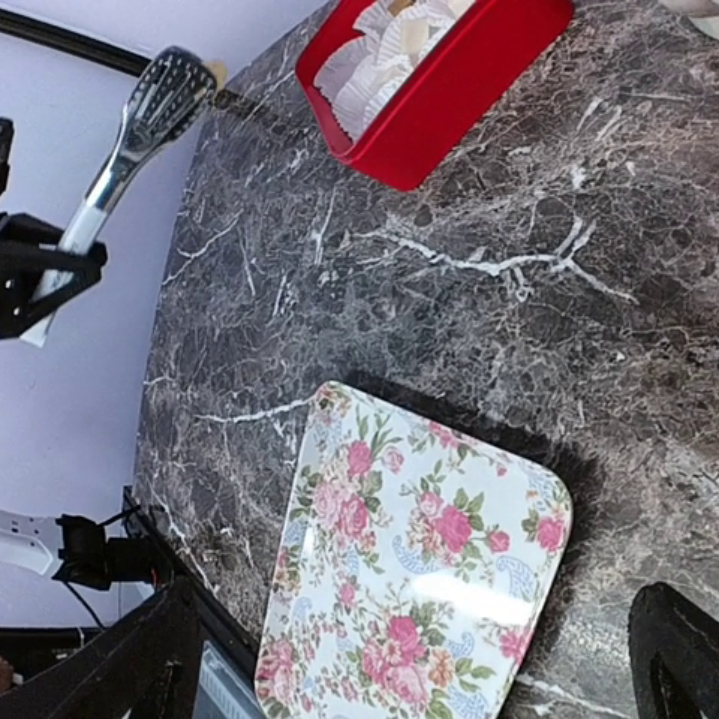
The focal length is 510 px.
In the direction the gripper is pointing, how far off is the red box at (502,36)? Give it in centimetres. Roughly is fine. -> 26
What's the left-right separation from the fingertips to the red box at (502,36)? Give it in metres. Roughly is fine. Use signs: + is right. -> 0.05
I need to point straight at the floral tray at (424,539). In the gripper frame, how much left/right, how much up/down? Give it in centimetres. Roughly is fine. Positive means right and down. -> 1, 13
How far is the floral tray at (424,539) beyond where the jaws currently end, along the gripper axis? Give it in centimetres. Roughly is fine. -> 15
